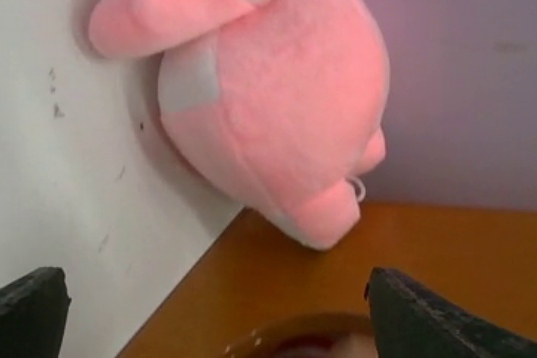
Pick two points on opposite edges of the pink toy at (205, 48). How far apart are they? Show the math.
True size ≈ 10.2 cm
Opposite edges: (109, 56), (378, 34)
Size in pixels = √((378 - 109)² + (56 - 34)²) = 270 px
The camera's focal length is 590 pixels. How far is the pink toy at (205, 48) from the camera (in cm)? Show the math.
Distance from the camera = focal length × true size / size in pixels = 590 × 10.2 / 270 = 22.3 cm
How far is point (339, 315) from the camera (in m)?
0.222
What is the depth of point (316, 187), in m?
0.228
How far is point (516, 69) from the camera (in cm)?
25.5
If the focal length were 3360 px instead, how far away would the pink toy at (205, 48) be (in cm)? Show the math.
Distance from the camera = focal length × true size / size in pixels = 3360 × 10.2 / 270 = 126.9 cm
